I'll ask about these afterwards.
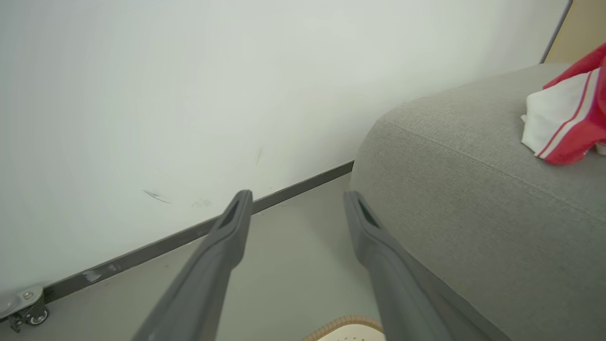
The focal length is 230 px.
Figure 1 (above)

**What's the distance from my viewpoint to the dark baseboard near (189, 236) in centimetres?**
64.3

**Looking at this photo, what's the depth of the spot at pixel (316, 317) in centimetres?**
49.4

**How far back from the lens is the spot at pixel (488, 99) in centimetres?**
44.6

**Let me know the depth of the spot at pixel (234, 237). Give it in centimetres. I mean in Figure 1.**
8.1

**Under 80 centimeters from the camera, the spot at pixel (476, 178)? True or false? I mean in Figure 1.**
True

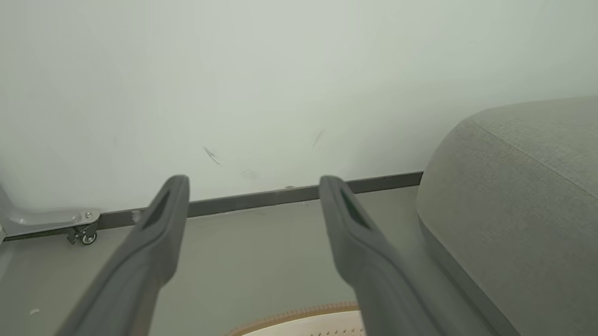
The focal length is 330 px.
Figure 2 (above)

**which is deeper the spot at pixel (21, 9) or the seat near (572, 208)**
spot at pixel (21, 9)

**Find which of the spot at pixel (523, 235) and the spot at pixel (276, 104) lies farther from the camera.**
spot at pixel (276, 104)

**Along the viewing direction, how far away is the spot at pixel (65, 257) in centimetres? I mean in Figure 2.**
70.8

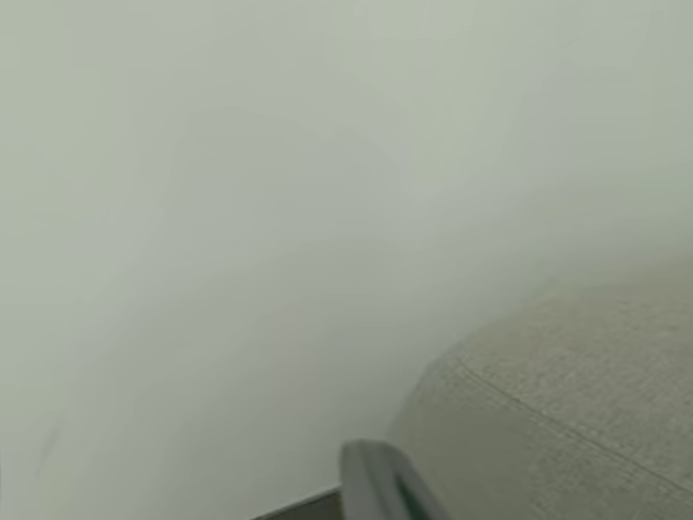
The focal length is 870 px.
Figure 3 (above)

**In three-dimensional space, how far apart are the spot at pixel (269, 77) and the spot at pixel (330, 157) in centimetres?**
9.5

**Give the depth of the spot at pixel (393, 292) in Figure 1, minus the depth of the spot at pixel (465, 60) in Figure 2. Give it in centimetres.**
-77.7

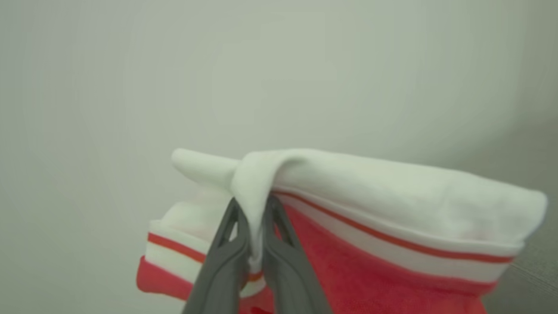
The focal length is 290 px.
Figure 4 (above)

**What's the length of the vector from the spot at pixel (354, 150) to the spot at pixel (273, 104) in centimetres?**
26.1

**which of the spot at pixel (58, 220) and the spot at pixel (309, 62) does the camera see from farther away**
spot at pixel (309, 62)

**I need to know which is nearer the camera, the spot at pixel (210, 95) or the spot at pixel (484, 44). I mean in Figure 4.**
spot at pixel (210, 95)

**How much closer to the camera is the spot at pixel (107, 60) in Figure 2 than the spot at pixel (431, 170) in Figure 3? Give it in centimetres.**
22.9

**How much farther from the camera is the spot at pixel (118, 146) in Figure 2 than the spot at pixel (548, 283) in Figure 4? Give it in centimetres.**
32.9

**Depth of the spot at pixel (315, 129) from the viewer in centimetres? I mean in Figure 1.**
70.2

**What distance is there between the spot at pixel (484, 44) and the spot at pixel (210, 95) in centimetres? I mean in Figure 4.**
90.9

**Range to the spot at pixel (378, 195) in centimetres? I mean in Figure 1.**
49.6

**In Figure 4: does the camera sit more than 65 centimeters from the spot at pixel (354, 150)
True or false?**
True

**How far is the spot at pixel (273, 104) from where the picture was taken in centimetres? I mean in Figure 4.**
71.6

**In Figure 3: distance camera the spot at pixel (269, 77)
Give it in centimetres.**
69.9

